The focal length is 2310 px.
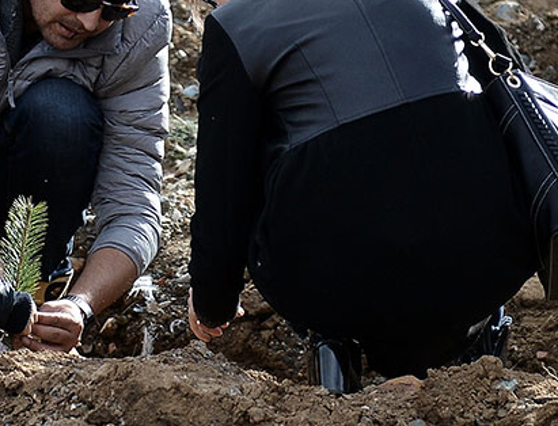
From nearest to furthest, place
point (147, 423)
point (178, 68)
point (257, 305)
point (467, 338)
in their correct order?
point (147, 423) → point (467, 338) → point (257, 305) → point (178, 68)

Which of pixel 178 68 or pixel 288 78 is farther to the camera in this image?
pixel 178 68

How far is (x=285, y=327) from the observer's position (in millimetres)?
8093

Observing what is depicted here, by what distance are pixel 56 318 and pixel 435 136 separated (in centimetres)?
177

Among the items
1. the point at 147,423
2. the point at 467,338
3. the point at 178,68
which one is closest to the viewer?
the point at 147,423

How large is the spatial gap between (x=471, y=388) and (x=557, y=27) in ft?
21.4

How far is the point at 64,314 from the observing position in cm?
704

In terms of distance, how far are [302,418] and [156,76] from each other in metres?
2.91

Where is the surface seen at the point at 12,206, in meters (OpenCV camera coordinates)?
(-0.86, -0.02, 7.40)

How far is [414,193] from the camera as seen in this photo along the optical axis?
18.8ft

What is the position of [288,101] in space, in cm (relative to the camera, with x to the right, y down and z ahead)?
(2, -28, 578)

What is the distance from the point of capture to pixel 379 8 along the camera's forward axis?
5665 millimetres

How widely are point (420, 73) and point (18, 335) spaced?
1.82 m

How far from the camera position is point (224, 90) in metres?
5.74

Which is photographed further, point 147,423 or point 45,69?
point 45,69

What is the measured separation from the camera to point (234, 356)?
8019 mm

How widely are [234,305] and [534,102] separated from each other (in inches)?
48.6

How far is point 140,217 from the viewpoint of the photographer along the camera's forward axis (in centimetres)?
785

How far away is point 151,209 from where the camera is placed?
26.1 ft

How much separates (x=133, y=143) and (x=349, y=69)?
245 cm

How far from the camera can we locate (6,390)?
548 cm

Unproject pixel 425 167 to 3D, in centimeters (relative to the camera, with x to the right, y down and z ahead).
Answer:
(36, -11, 570)

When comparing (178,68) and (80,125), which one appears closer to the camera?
(80,125)
